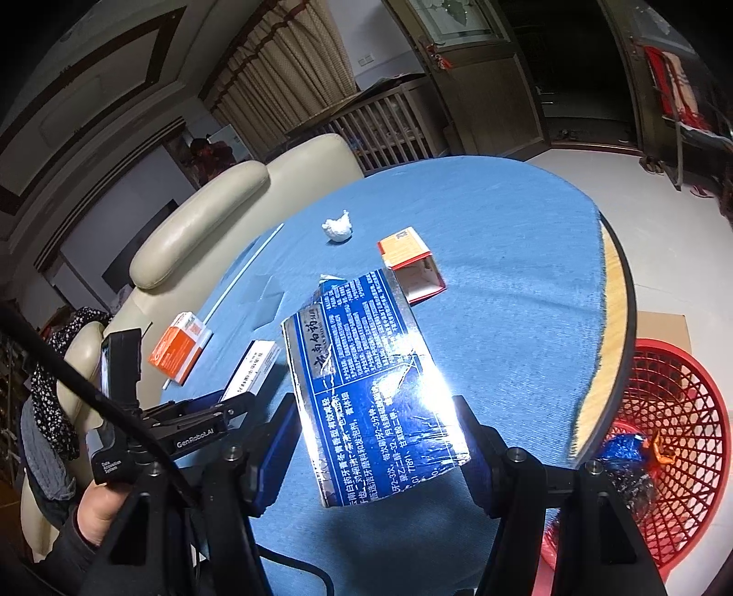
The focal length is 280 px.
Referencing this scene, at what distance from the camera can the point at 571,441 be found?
0.467 ft

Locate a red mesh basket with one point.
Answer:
(664, 422)

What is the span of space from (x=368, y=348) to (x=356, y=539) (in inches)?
6.26

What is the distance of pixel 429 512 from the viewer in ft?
0.523

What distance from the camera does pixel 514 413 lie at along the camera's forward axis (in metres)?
0.178

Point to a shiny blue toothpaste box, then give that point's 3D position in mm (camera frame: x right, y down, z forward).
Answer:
(367,372), at (-1, 19, 108)

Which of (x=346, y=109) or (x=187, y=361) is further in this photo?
(x=346, y=109)

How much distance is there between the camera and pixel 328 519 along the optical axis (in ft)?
0.601

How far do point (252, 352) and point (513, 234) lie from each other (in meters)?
0.340

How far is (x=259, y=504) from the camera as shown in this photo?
65 millimetres

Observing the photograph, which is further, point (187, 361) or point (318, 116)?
point (318, 116)

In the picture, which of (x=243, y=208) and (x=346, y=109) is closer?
(x=243, y=208)

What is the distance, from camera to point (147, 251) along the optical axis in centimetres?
57.4

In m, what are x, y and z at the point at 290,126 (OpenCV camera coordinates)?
(-1.044, -2.542, 2.906)

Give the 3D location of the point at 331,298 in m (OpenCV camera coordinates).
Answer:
(-0.018, -0.011, 0.131)

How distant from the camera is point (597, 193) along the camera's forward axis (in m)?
1.122

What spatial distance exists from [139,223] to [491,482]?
4.681 meters

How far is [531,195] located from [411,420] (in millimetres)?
402

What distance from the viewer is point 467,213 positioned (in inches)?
14.90
